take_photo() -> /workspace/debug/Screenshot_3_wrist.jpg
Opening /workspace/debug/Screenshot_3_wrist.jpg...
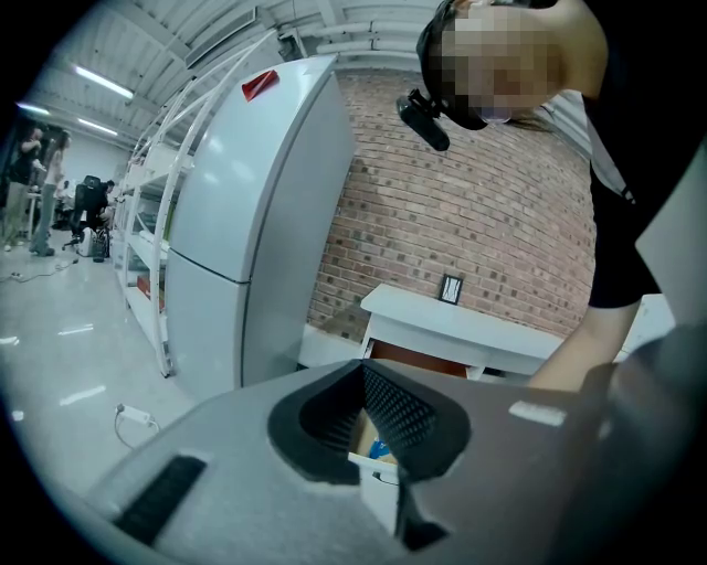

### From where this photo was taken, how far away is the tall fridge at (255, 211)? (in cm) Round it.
37 centimetres.

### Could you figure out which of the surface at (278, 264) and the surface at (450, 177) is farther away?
The surface at (450, 177).

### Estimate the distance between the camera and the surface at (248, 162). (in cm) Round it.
36 centimetres.

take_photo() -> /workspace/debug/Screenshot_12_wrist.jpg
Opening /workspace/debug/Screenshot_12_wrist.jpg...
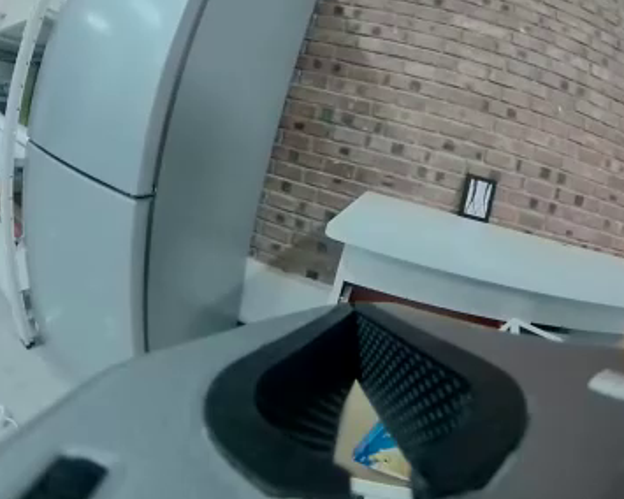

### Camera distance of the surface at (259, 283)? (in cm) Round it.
108 centimetres.

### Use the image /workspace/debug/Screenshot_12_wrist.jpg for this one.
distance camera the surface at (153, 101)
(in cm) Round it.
35 centimetres.

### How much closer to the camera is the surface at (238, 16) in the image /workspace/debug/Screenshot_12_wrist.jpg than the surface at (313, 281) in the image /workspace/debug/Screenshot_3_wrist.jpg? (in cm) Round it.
47 centimetres.

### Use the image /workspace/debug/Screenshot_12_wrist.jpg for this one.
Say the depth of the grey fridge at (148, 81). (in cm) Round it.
34 centimetres.

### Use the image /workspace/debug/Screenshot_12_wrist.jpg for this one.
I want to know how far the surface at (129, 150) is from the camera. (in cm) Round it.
39 centimetres.

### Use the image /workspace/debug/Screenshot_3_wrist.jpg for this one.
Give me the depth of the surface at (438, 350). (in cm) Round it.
37 centimetres.

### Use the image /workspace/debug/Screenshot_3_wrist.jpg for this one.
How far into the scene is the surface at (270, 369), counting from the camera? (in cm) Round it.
67 centimetres.

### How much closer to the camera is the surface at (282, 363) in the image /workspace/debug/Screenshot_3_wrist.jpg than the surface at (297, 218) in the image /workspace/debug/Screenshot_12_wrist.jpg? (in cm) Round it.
21 centimetres.

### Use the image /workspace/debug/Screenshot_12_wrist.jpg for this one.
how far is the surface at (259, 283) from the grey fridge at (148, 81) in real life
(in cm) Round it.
84 centimetres.

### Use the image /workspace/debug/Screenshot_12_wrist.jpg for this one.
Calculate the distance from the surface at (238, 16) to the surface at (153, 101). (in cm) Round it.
28 centimetres.

